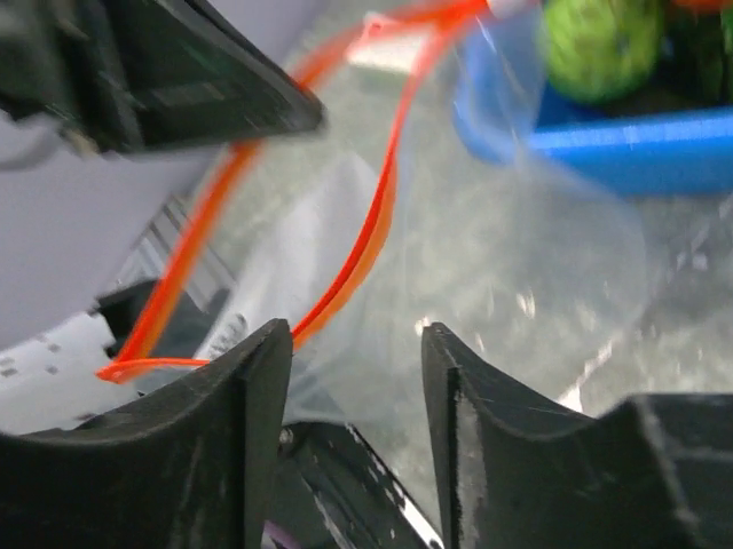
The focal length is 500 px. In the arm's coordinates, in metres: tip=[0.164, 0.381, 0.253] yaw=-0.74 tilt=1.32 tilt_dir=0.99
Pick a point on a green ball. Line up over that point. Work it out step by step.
Green ball: at (603, 45)
Where the gripper would land: (550, 418)
Offset right in the image ≈ 0.082 m
Offset up in the image ≈ 0.187 m
Image right, in the arm's axes = (cos(yaw), sin(yaw)) = (cos(-0.74), sin(-0.74)) = (0.738, -0.674)
Image up, in the arm's axes = (-sin(yaw), cos(yaw)) = (0.674, 0.738)
Move = offset right * image right + offset up * image up = 0.082 * (0.738, -0.674) + 0.187 * (0.674, 0.738) = (0.187, 0.083) m
Goal = tip + move = (0.164, 0.381) + (0.187, 0.083) = (0.351, 0.464) m
Distance to move = sqrt(0.187^2 + 0.083^2) = 0.205 m
Lined up before moving (within 0.02 m)? 0.205 >= 0.02, so no
